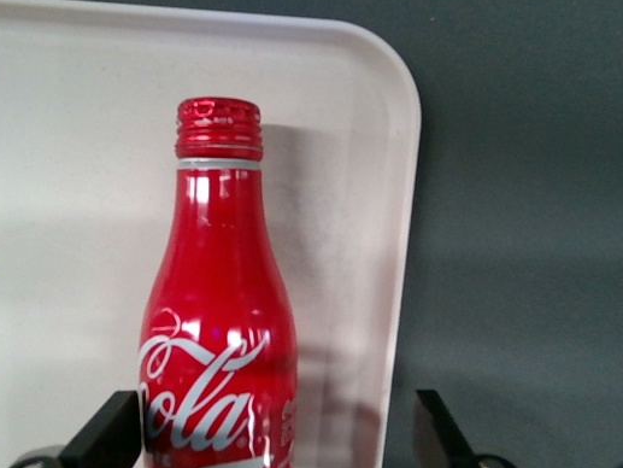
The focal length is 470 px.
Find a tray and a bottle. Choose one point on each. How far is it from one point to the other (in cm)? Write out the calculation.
Tray: at (30, 130), depth ≈ 18.4 cm
Bottle: at (221, 349), depth ≈ 13.1 cm
Offset across the image ≈ 11.3 cm
Depth offset = 18.4 − 13.1 = 5.3 cm
Straight-line distance = √(offset across the image² + depth offset²) = √(11.3² + 5.3²) = 12.5 cm
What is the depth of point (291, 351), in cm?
14.8
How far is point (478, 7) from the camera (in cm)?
17.7
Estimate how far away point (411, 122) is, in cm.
17.6
